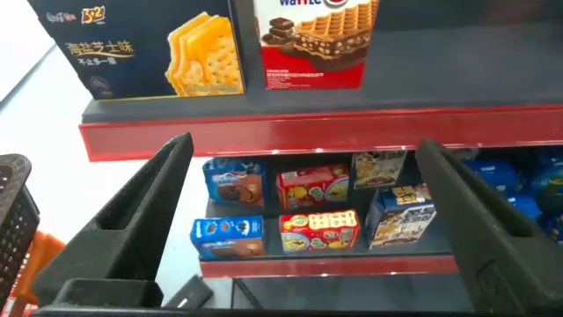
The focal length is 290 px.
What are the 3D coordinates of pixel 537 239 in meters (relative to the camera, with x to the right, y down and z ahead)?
(0.070, 0.022, 0.078)

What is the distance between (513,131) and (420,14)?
195mm

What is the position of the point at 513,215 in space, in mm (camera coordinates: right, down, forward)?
(70, 16, 85)

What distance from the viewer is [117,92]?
287 millimetres

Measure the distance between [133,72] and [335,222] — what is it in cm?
39.8

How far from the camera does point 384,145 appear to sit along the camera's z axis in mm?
287

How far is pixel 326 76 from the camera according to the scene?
277 millimetres

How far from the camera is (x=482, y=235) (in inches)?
3.33

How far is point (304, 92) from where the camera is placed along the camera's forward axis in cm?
28.6

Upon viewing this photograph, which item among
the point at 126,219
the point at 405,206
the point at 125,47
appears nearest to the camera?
the point at 126,219

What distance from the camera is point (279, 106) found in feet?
0.906

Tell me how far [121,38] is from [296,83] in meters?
0.158

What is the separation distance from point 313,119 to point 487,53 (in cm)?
22.0

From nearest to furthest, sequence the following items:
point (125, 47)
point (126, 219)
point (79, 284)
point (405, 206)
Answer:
point (79, 284) → point (126, 219) → point (125, 47) → point (405, 206)

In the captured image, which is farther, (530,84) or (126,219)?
(530,84)

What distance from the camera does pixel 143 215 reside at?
8.4 centimetres

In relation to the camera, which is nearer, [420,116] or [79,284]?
[79,284]

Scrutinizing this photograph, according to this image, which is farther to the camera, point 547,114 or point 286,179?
point 286,179

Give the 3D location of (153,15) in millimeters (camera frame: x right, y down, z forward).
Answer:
(-103, -117, 231)

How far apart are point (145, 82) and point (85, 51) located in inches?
2.08

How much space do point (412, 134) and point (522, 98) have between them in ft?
0.356

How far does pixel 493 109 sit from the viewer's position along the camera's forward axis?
26.5 centimetres

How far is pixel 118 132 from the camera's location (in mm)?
282
